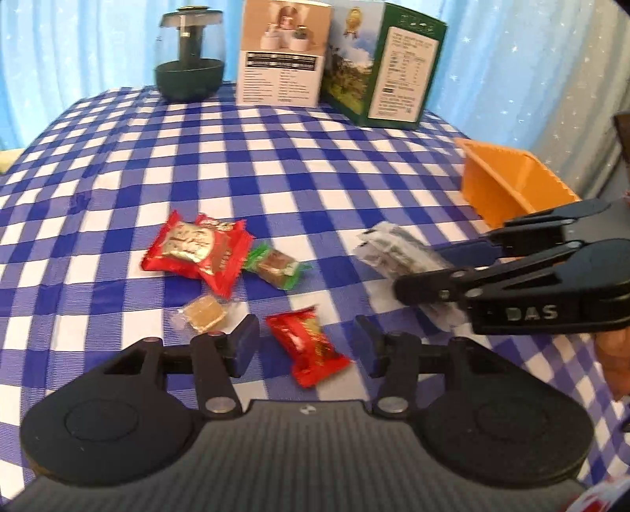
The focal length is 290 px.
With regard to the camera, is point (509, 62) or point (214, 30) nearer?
point (214, 30)

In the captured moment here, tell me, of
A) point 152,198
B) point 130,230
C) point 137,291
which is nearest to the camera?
point 137,291

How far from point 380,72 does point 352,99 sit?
0.067m

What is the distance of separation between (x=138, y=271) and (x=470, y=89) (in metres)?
0.902

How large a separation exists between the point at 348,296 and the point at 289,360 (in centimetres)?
6.4

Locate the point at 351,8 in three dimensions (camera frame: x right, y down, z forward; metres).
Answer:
(0.068, -0.373, 0.339)

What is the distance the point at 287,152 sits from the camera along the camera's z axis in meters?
0.323

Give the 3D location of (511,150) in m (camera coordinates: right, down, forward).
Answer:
(0.299, -0.144, 0.337)

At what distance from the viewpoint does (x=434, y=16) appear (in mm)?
503

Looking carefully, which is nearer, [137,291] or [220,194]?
[137,291]

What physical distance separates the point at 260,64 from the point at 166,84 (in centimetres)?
15.7

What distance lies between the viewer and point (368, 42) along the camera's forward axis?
335 mm

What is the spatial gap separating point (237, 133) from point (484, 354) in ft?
1.155

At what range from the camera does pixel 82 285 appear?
166mm

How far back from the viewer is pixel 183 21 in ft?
1.073

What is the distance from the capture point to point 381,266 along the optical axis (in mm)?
185

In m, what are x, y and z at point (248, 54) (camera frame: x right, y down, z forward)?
(-0.088, -0.292, 0.366)

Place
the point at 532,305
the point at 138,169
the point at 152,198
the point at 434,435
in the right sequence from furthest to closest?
the point at 138,169
the point at 152,198
the point at 532,305
the point at 434,435

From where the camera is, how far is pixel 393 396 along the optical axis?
0.203 ft

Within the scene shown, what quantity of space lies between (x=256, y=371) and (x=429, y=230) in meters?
0.206

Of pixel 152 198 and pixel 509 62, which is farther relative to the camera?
pixel 509 62

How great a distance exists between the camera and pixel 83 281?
169 millimetres

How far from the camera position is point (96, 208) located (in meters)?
0.218
